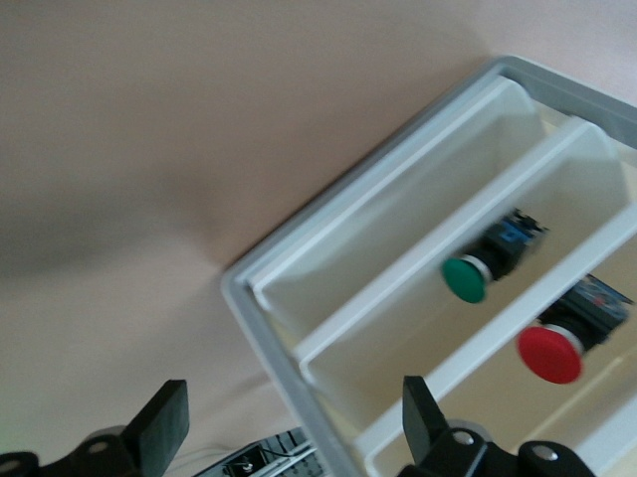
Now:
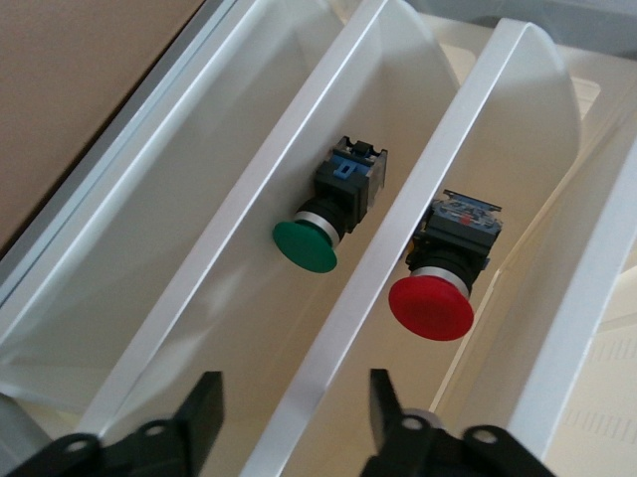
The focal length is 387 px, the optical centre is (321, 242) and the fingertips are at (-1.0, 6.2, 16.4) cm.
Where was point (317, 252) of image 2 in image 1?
[469, 286]
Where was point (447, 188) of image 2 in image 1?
[590, 273]
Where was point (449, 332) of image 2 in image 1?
[556, 376]
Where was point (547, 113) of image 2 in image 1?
out of view
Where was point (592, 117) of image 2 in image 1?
out of view
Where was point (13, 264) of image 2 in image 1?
[286, 233]
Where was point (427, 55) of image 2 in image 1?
[606, 168]
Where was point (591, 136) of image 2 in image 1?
out of view
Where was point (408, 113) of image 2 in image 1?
[576, 204]
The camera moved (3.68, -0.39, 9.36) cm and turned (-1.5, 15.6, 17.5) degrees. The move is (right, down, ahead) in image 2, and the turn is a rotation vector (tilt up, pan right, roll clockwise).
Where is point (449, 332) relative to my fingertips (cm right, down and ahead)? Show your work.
In image 1: (556, 376)
Lens distortion: small
Without the rotation = (556, 376) rotated by (1.5, -15.6, -17.5) degrees = (453, 297)
Disparity in y = 297 - 332 = -35 px
Pixels from centre = 297 - 242 = 55 px
Depth = (focal length * move down - pixels from centre * move ahead) / disparity = (387 * (-0.39) - 55 * 9.36) / (-35) = (-150.93 - 514.8) / (-35) = -665.73 / (-35) = 19.0 cm
Right of the camera = (x - centre x) * depth / focal length = (449 - 321) * 19.0 / 387 = 6.3 cm
Down from the camera = (y - centre y) * depth / focal length = (332 - 242) * 19.0 / 387 = 4.4 cm
From the fingertips = (right, down, depth) - fingertips = (6.3, 4.4, 19.0) - (-1.0, 6.2, 16.4) = (7.3, -1.8, 2.6) cm
If I closed now, would that point be between the fingertips? no
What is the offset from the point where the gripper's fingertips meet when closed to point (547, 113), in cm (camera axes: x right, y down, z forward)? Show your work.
In image 1: out of view, so can't triangulate
Depth ≈ 19.9 cm
Right of the camera ≈ 11.8 cm
Down from the camera ≈ -6.7 cm
From the fingertips = (right, down, depth) - fingertips = (11.8, -6.7, 19.9) - (-1.0, 6.2, 16.4) = (12.8, -12.9, 3.5) cm
If I closed now, would that point be between the fingertips? no
